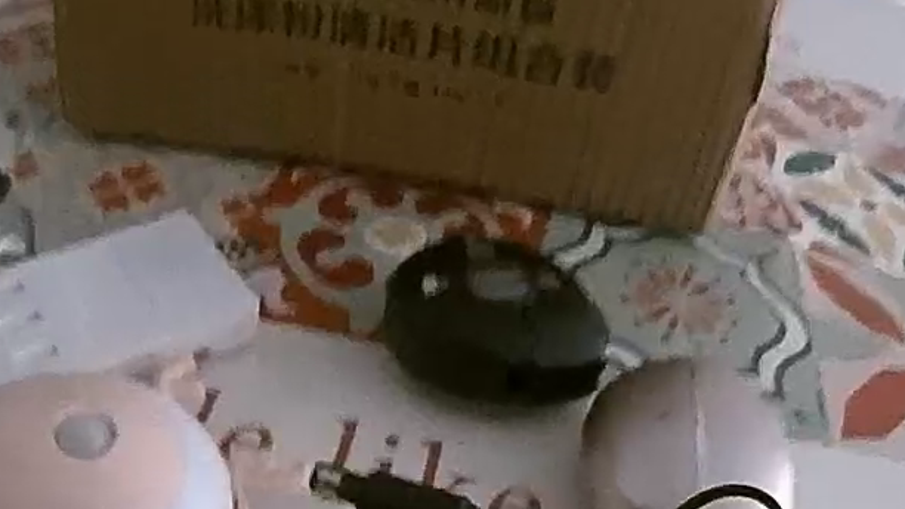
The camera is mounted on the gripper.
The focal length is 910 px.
**Can you confirm whether the black mouse seen at x=490, y=327 is wider than 0.077 m?
[A] Yes
[B] No**
[B] No

**Down or up in the picture: which way must the black mouse seen at x=490, y=327 go to end up at the silvery egg-shaped mouse seen at x=689, y=460?
[A] up
[B] down**
[B] down

**With the silvery egg-shaped mouse seen at x=689, y=460 as reference, pick right or left: where is the black mouse seen at x=490, y=327 in the image?
[A] right
[B] left**
[B] left

